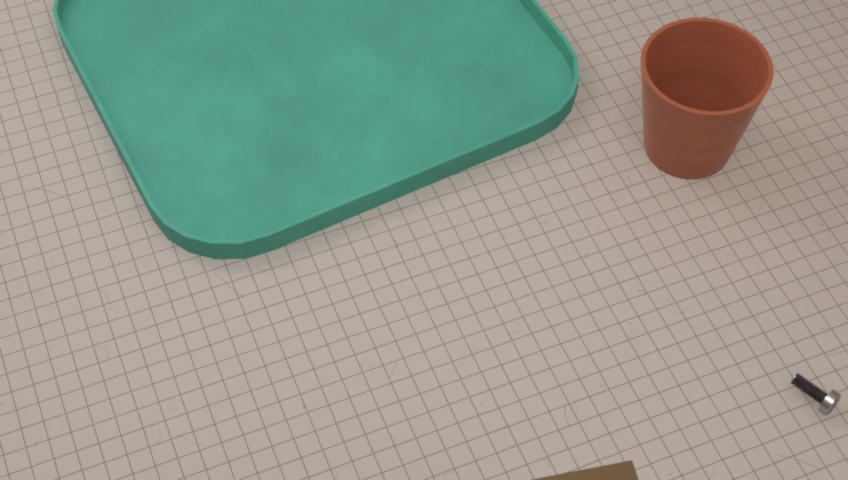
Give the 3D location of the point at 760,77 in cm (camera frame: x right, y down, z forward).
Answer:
(20.9, -10.1, 85.7)

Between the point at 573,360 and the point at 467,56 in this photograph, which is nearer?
the point at 573,360

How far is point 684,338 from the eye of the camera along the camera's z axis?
823 millimetres

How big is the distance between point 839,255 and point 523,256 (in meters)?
0.20

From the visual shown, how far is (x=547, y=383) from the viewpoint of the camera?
0.81 m

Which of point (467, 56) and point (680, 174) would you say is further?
point (467, 56)

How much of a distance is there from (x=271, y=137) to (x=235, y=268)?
104 millimetres

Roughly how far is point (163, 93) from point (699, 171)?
35.9cm

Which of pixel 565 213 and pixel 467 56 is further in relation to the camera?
pixel 467 56

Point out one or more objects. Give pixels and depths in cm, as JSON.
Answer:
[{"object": "cup", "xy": [700, 81], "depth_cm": 90.2}]

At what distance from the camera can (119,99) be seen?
36.55 inches

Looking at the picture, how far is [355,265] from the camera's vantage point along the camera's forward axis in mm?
853

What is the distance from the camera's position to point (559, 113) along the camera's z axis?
0.91 meters

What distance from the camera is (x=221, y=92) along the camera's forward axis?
0.93 m

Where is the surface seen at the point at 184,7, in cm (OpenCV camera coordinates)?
(-17.0, -16.5, 97.9)

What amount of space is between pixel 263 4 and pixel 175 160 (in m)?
0.15

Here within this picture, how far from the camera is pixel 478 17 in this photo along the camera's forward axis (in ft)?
3.19

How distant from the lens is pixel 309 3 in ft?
3.22
